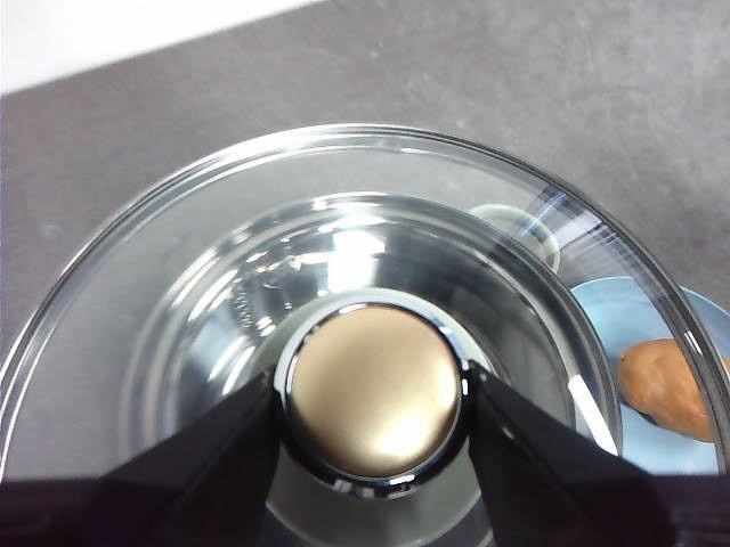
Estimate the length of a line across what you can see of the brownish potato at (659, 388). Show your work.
True size ≈ 6.6 cm
Endpoints: (641, 343), (677, 431)
Size in the image = √((677 − 641)² + (431 − 343)²) = 95 px
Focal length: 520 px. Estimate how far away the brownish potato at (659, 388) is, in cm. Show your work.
Distance from the camera = focal length × true size ÷ size in the image = 520 × 6.6 ÷ 95 = 36.1 cm
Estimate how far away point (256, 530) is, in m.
0.105
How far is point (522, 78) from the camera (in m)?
0.613
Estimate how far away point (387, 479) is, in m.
0.104
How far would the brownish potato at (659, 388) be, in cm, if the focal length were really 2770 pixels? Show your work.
Distance from the camera = focal length × true size ÷ size in the image = 2770 × 6.6 ÷ 95 = 192.4 cm
